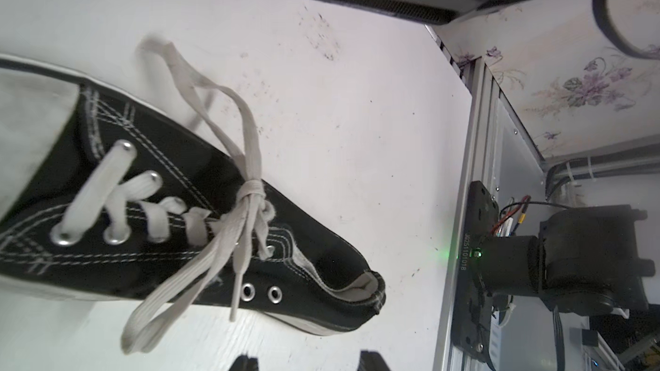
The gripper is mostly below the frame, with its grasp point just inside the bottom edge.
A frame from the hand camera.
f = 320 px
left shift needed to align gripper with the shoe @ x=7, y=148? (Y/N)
Y

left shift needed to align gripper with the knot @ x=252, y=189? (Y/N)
Y

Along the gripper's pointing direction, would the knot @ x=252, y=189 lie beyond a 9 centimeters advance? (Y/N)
N

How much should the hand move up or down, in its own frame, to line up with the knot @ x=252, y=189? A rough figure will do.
up by 0.02 meters

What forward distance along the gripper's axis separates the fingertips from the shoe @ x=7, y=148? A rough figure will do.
~0.04 meters

